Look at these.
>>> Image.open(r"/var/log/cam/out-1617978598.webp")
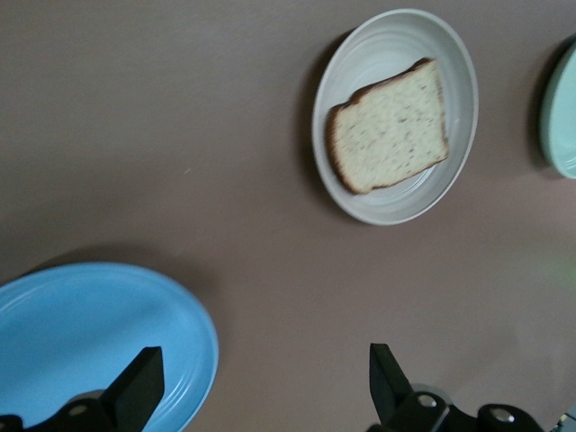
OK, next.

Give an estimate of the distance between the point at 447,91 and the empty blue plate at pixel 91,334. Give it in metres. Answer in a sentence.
From the point at 447,91 to the empty blue plate at pixel 91,334 it is 0.410 m.

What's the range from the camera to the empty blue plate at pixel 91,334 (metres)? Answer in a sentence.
From where the picture was taken, the empty blue plate at pixel 91,334 is about 0.280 m away.

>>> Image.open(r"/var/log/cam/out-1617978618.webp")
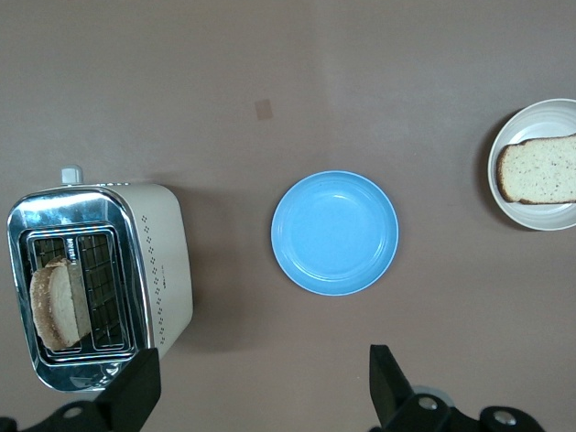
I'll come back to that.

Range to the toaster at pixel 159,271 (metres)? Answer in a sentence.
The distance between the lens and the toaster at pixel 159,271 is 0.460 m.

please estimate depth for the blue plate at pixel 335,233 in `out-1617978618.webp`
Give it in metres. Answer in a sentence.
Along the camera's viewing axis, the blue plate at pixel 335,233 in `out-1617978618.webp` is 0.572 m out.

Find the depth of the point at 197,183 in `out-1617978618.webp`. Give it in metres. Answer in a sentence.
Along the camera's viewing axis, the point at 197,183 in `out-1617978618.webp` is 0.580 m out.

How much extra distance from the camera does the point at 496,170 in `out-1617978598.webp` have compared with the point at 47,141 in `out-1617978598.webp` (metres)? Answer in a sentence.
Depth-wise, the point at 496,170 in `out-1617978598.webp` exceeds the point at 47,141 in `out-1617978598.webp` by 0.206 m.

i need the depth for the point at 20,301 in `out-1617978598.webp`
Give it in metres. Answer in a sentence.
Relative to the camera, the point at 20,301 in `out-1617978598.webp` sits at a depth of 0.249 m.

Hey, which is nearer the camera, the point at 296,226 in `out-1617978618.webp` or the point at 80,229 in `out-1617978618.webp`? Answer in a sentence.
From the camera's viewpoint, the closer of the point at 296,226 in `out-1617978618.webp` and the point at 80,229 in `out-1617978618.webp` is the point at 80,229 in `out-1617978618.webp`.

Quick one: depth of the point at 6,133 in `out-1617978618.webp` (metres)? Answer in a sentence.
Looking through the camera, the point at 6,133 in `out-1617978618.webp` is about 0.581 m away.

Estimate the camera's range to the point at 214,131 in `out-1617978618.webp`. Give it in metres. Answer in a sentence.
From the lens, the point at 214,131 in `out-1617978618.webp` is about 0.570 m away.

